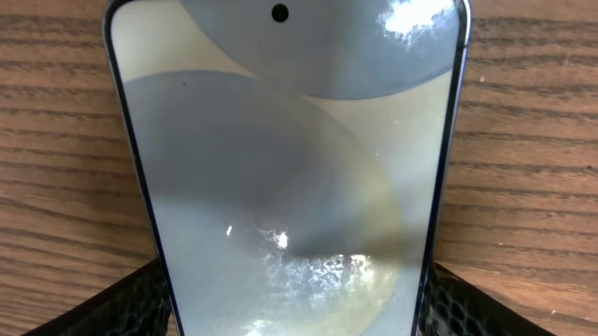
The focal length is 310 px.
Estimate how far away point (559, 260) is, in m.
0.093
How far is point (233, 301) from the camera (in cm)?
9.0
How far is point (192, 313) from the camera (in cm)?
9.3
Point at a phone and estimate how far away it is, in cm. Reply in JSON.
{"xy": [290, 94], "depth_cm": 6.6}
